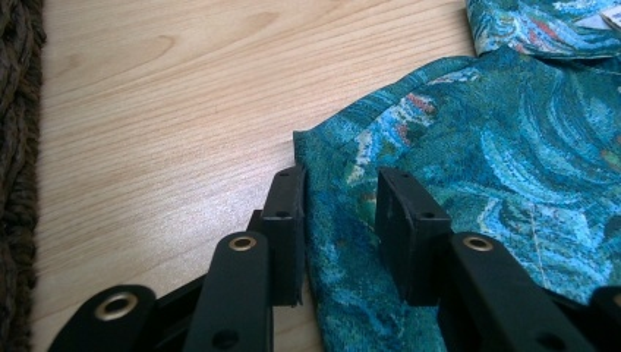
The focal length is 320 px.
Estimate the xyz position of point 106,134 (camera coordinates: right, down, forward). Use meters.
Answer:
(-0.081, -0.017, 0.125)

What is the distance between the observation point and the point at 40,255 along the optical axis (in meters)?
0.104

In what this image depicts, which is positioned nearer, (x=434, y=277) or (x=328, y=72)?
(x=434, y=277)

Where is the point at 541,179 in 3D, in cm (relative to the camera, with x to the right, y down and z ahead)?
(8.7, 0.1, 11.9)

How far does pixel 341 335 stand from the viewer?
82 mm

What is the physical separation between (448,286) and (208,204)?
8.2 cm

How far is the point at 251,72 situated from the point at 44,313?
11.3cm

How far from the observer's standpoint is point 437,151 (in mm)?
105

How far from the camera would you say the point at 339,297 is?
3.34 inches

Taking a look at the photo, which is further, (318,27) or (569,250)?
(318,27)

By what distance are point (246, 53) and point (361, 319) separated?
0.120m

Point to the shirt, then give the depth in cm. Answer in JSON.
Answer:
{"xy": [498, 147], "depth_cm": 12.2}

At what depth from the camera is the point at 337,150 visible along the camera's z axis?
105 millimetres

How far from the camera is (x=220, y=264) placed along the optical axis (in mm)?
60

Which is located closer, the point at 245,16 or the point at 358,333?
the point at 358,333

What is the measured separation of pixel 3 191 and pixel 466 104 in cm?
15.9

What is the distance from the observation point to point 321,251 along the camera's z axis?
8.9 centimetres

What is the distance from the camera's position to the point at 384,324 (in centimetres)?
8.3
